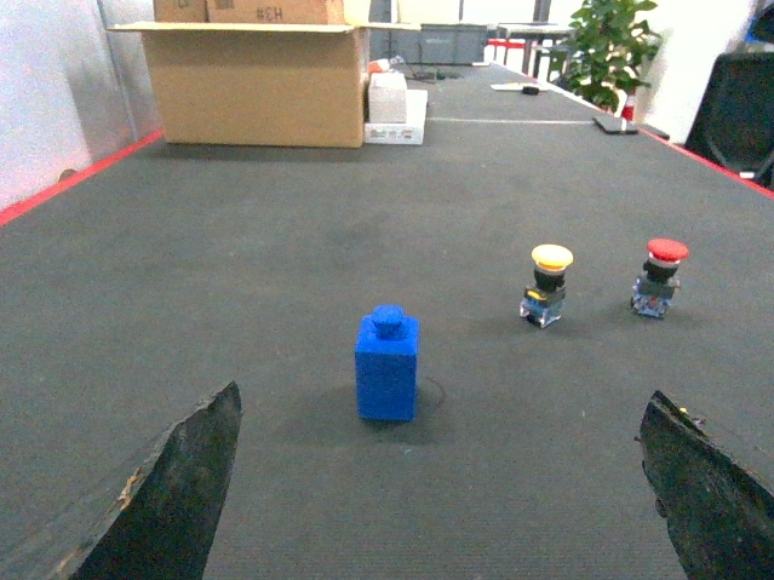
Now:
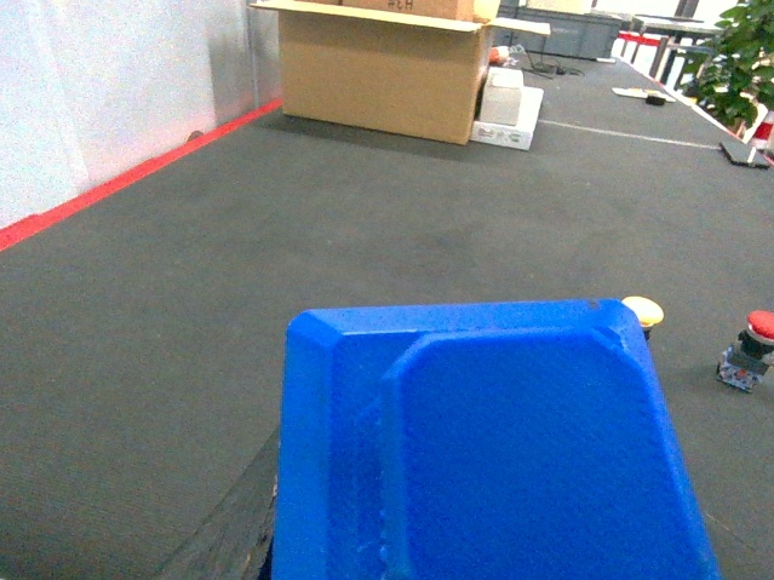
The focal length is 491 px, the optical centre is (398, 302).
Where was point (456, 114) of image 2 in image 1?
[345, 118]
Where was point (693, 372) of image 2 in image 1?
[611, 310]
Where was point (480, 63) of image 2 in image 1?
[360, 65]
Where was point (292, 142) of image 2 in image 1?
[179, 167]
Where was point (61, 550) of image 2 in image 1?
out of view
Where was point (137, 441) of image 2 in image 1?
[26, 495]
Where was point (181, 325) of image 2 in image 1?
[70, 361]
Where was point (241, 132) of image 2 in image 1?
[121, 165]
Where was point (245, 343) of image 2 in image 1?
[149, 366]
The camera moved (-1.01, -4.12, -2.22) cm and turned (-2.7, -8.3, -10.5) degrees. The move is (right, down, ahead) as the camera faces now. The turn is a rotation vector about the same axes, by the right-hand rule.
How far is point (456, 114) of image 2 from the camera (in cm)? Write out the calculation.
Match in image 1: (345, 118)
Lens distortion: small
With the camera's turn undone = (345, 118) rotated by (2.7, 8.3, 10.5) degrees = (453, 91)
Disparity in y = 91 - 114 = -23 px
Pixels from centre = 91 - 302 = -211 px
Depth = (focal length * move down - pixels from centre * move ahead) / disparity = (491 * (-4.12) - (-211) * (-2.22)) / (-23) = (-2022.92 - 468.42) / (-23) = -2491.34 / (-23) = 108.3 cm
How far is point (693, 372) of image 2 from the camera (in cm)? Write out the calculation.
Match in image 1: (611, 310)
Lens distortion: small
With the camera's turn undone = (611, 310) rotated by (2.7, 8.3, 10.5) degrees = (698, 335)
Disparity in y = 335 - 372 = -37 px
Pixels from centre = 335 - 302 = 33 px
Depth = (focal length * move down - pixels from centre * move ahead) / disparity = (491 * (-4.12) - 33 * (-2.22)) / (-37) = (-2022.92 - (-73.26)) / (-37) = -1949.66 / (-37) = 52.7 cm
